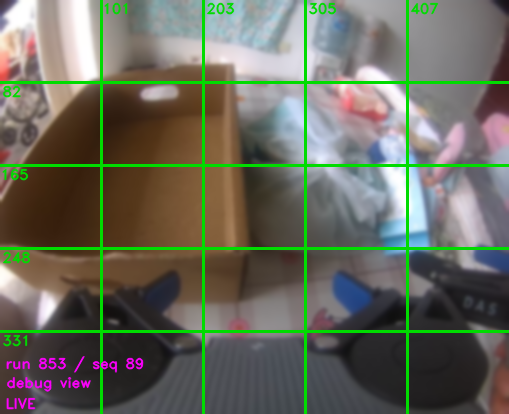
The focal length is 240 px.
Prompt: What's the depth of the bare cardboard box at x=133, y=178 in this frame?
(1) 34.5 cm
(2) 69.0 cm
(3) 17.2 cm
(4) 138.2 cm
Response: (1) 34.5 cm

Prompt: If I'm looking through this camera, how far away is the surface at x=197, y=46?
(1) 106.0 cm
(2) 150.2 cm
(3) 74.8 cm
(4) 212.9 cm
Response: (2) 150.2 cm

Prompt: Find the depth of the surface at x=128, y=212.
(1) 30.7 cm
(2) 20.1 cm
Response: (1) 30.7 cm

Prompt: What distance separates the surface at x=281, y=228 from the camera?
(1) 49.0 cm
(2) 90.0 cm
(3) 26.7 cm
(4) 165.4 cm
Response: (3) 26.7 cm

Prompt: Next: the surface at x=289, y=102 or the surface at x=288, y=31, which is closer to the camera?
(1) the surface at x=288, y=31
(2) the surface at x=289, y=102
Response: (2) the surface at x=289, y=102

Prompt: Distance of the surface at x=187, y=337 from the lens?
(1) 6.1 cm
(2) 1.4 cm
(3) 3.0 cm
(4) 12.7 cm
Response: (1) 6.1 cm

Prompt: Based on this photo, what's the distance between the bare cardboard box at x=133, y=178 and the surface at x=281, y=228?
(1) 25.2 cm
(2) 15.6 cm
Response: (1) 25.2 cm

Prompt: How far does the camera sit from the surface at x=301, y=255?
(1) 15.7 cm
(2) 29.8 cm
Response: (2) 29.8 cm

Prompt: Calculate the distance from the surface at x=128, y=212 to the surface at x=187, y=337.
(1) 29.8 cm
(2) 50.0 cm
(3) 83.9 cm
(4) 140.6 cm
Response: (1) 29.8 cm

